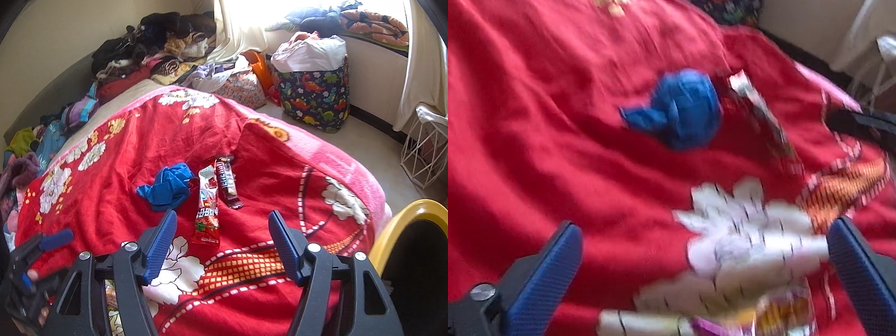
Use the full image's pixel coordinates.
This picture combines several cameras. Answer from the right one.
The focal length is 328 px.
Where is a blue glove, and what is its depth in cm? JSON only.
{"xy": [677, 115], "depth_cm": 22.6}
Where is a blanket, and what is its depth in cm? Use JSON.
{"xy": [489, 120], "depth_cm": 18.0}
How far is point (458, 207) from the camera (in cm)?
12.7
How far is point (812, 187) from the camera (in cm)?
24.8
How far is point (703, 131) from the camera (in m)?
0.24
